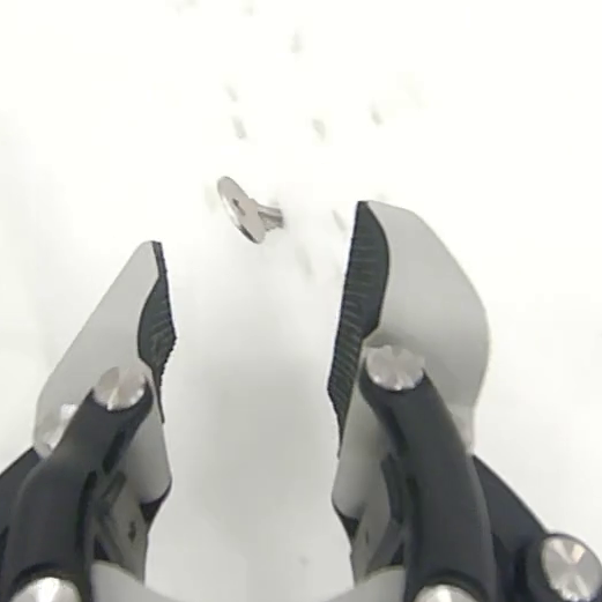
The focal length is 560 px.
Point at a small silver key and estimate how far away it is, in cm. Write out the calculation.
Pixel: (250, 210)
Edge pixels: (217, 194), (274, 230)
Size in the image = √((274 − 217)² + (230 − 194)²) = 67 px
True size ≈ 2.0 cm
Distance = focal length × true size ÷ size in the image = 560 × 2.0 ÷ 67 = 16.7 cm
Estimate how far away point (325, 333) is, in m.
0.16
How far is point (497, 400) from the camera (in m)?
0.15
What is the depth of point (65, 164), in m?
0.18
